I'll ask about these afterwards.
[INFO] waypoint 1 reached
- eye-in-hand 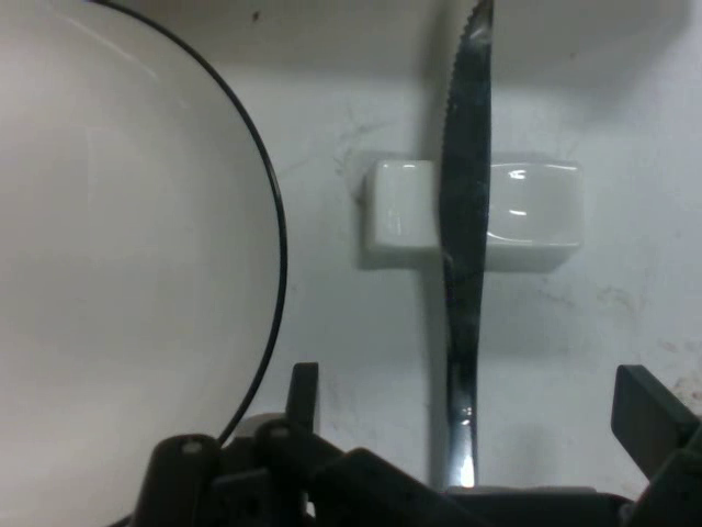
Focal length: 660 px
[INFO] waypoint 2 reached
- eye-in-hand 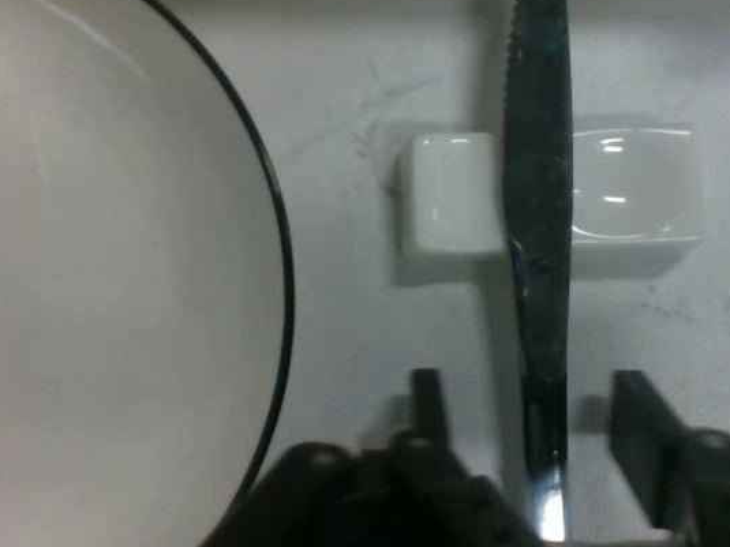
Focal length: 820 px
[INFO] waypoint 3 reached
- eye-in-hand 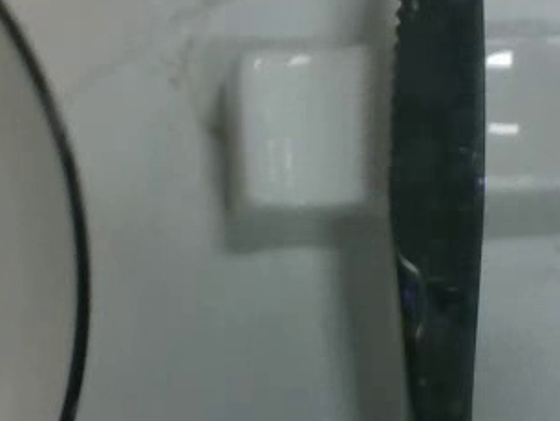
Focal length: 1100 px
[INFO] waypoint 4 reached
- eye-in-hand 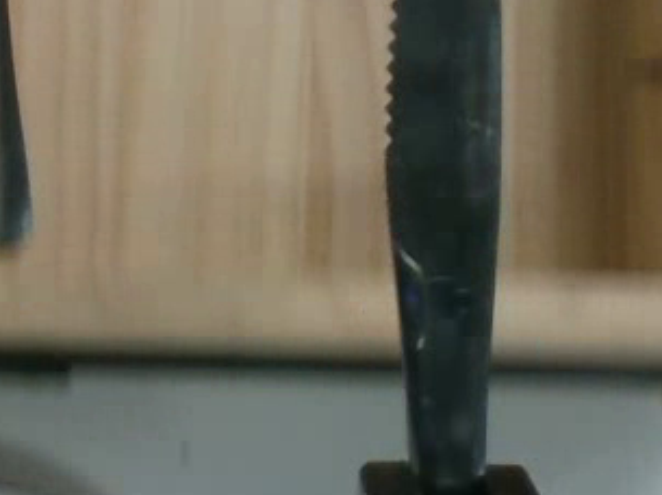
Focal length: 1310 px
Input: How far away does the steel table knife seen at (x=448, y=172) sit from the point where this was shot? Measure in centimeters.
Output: 17.5
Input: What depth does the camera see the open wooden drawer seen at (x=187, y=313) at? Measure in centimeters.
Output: 34.6
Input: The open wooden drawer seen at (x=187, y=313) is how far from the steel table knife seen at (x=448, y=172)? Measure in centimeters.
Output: 18.1
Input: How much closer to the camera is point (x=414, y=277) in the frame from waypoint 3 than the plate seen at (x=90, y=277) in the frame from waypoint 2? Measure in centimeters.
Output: 2.8
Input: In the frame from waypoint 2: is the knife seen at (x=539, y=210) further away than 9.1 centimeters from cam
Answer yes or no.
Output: yes
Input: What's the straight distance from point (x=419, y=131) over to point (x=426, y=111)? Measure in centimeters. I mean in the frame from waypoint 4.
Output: 0.3
